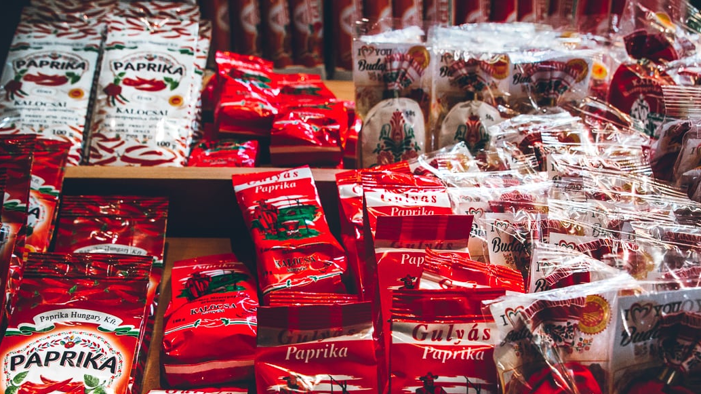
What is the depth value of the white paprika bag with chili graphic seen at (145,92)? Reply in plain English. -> The white paprika bag with chili graphic seen at (145,92) has a depth from the camera of 31.1in.
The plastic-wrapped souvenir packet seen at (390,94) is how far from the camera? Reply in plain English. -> The plastic-wrapped souvenir packet seen at (390,94) lies at roughly 27.8in from the camera.
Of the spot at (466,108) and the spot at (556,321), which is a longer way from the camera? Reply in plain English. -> Seen from the camera, of the spot at (466,108) and the spot at (556,321) the further one is the spot at (466,108).
